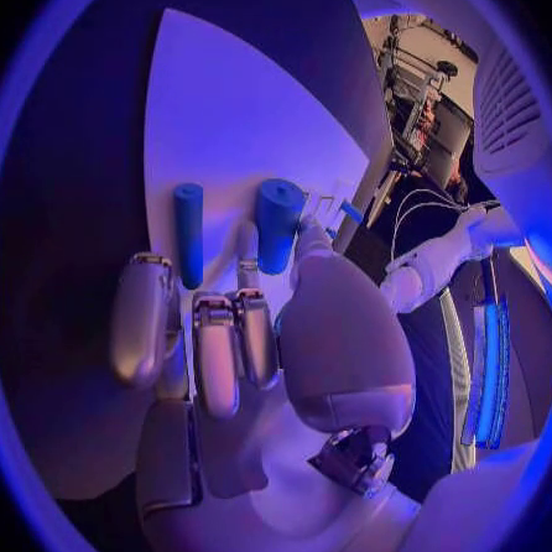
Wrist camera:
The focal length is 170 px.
camera-nearest of the surface at column 211, row 227 and the thinner blue cylinder at column 188, row 233:
thinner blue cylinder at column 188, row 233
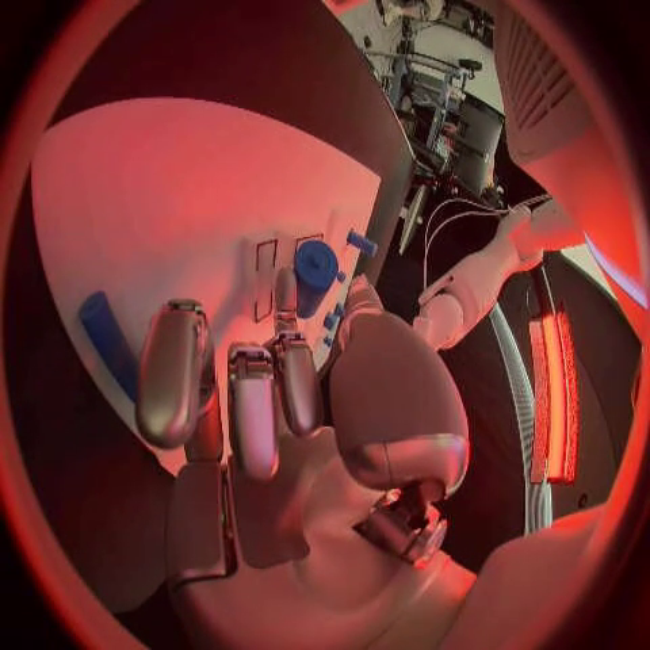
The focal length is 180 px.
camera-nearest of the surface at column 354, row 257 and the surface at column 329, row 172:
surface at column 329, row 172
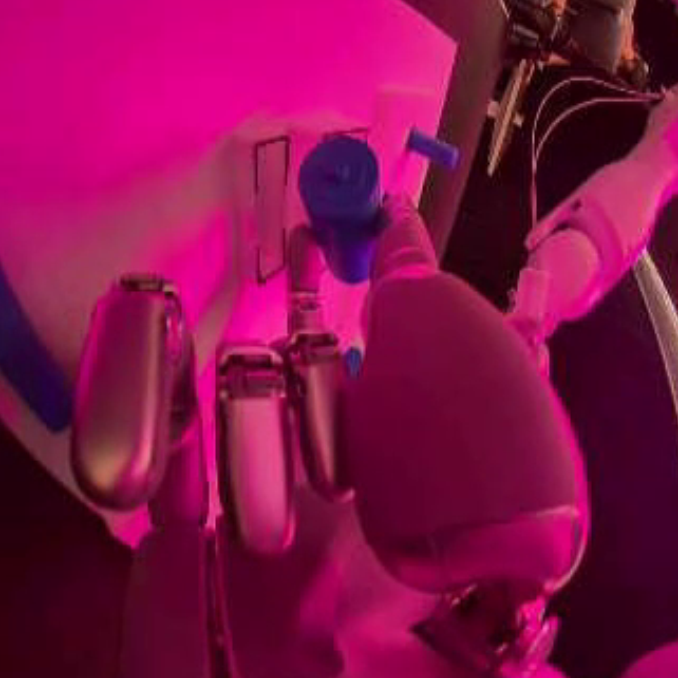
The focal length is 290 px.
camera-nearest of the surface at column 465, row 79 and the surface at column 233, row 170:
surface at column 233, row 170
